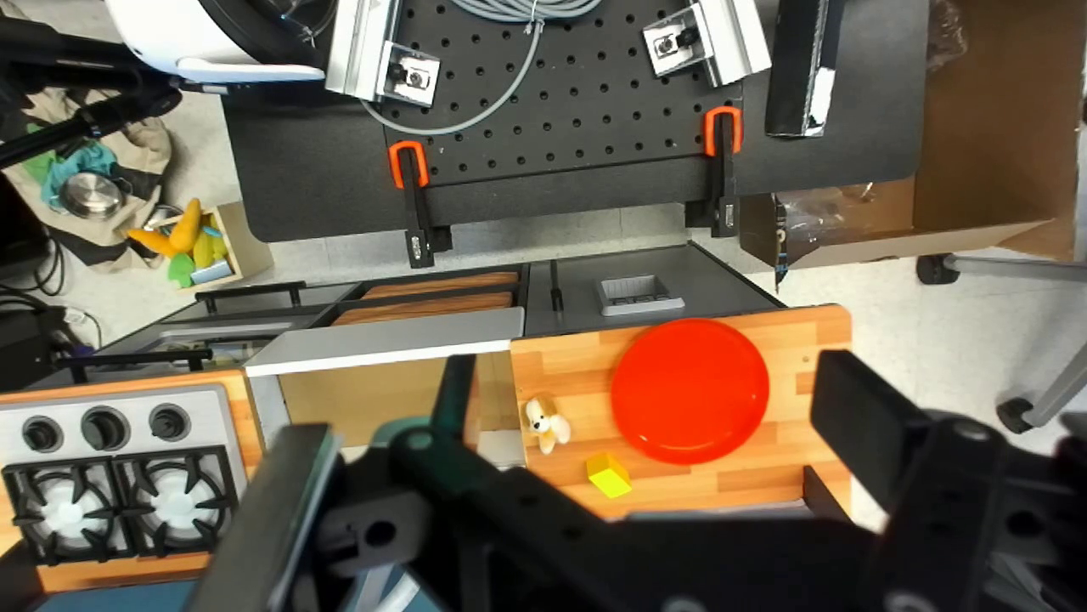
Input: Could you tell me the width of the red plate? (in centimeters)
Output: About 18.4cm
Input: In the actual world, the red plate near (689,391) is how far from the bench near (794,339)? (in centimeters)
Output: About 13.3cm
